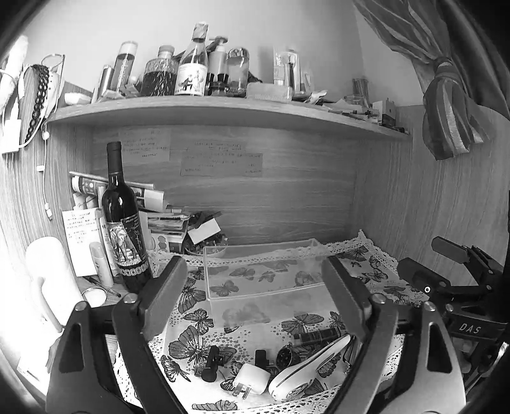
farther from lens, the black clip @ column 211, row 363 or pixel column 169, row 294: the black clip @ column 211, row 363
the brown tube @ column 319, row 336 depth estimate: 236 mm
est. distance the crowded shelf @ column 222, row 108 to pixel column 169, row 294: 250 mm
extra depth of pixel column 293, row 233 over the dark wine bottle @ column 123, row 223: 304 mm
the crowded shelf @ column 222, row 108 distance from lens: 254 mm
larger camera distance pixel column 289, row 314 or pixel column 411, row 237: pixel column 411, row 237
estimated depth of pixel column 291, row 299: 274 mm
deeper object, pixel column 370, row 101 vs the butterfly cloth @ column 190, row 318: pixel column 370, row 101
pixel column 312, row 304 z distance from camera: 296 mm
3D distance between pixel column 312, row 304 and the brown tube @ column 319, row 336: 65 mm
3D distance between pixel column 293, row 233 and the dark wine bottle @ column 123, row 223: 455 mm
